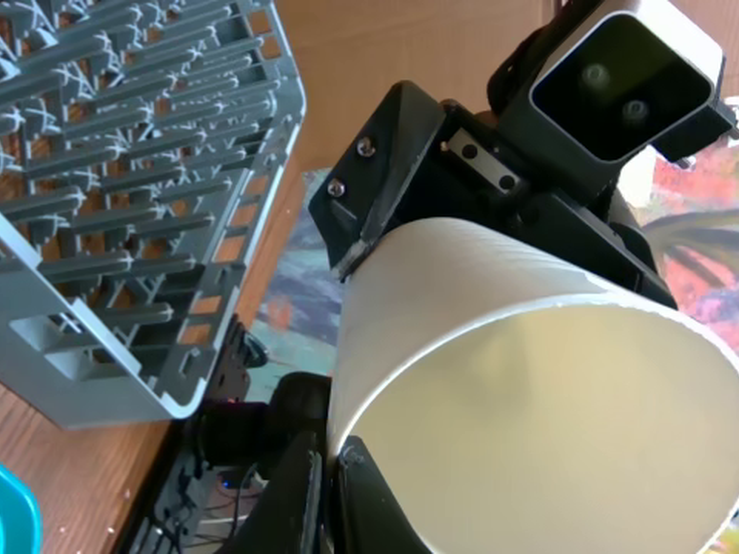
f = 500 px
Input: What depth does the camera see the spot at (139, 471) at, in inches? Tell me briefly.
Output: The spot at (139, 471) is at a depth of 16.9 inches.
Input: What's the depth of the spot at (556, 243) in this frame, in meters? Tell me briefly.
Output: The spot at (556, 243) is at a depth of 0.195 meters.
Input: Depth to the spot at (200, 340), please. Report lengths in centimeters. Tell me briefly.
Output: The distance between the lens and the spot at (200, 340) is 39.0 centimeters.
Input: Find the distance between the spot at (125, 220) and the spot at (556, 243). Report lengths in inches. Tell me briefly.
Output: The distance of the spot at (125, 220) from the spot at (556, 243) is about 12.9 inches.
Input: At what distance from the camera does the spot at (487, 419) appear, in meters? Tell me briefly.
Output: Looking through the camera, the spot at (487, 419) is about 0.146 meters away.
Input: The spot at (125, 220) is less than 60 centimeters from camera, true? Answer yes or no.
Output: yes
